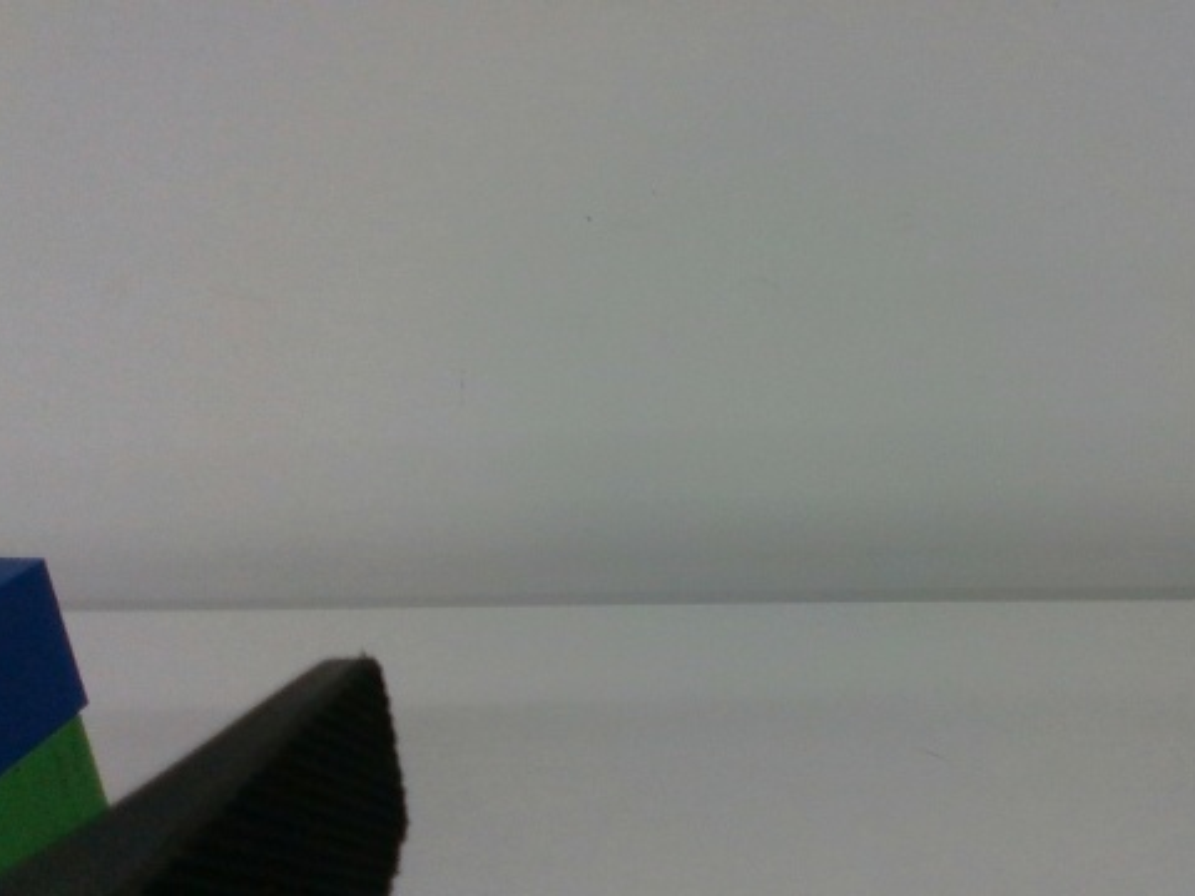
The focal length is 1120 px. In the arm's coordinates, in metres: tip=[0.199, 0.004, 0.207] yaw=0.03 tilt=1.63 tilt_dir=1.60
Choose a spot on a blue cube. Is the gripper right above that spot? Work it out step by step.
Blue cube: at (16, 660)
Going straight down, the gripper lands: below the image
Gap right in the image ≈ -0.224 m
Gap up in the image ≈ 0.184 m
Image right, in the arm's axes = (cos(yaw), sin(yaw)) = (cos(0.03), sin(0.03)) = (1.000, 0.030)
Image up, in the arm's axes = (-sin(yaw), cos(yaw)) = (-0.030, 1.000)
Move = gap right * image right + gap up * image up = -0.224 * (1.000, 0.030) + 0.184 * (-0.030, 1.000) = (-0.230, 0.177) m
New position = tip + move = (0.199, 0.004) + (-0.230, 0.177) = (-0.031, 0.181) m
Length of the move = sqrt((-0.230)^2 + 0.177^2) = 0.290 m
Lined up (within 0.02 m)? 0.290 >= 0.02, so no
